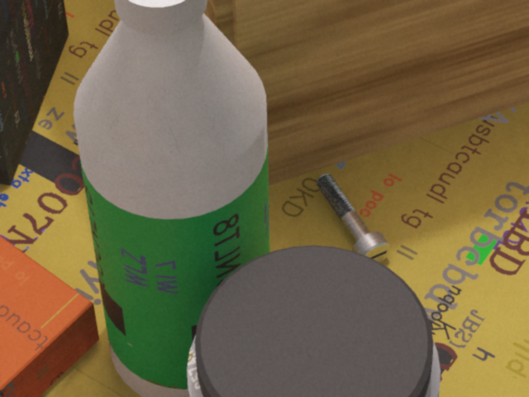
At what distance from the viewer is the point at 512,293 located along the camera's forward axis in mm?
742

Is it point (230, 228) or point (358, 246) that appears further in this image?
point (358, 246)

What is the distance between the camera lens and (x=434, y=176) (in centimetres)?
78.0

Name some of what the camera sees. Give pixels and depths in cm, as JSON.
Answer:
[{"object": "bolt", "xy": [353, 221], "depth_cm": 75.2}]

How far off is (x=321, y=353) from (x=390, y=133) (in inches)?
8.20

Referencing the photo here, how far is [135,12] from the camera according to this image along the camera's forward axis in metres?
0.556

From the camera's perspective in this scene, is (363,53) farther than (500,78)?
No

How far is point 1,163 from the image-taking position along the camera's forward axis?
2.519ft

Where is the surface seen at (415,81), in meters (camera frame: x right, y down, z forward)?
(0.065, -0.051, 0.762)

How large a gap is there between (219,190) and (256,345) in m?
0.054

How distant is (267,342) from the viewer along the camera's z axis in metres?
0.599

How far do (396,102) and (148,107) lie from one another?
21.1cm

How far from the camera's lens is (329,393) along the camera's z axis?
586mm

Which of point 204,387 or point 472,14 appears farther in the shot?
point 472,14

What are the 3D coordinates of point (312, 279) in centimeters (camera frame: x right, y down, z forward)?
(1.7, 2.8, 61.4)

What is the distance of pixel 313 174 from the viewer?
0.782m

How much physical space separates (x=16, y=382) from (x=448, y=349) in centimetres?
17.7

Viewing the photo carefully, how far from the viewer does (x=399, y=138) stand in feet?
2.590
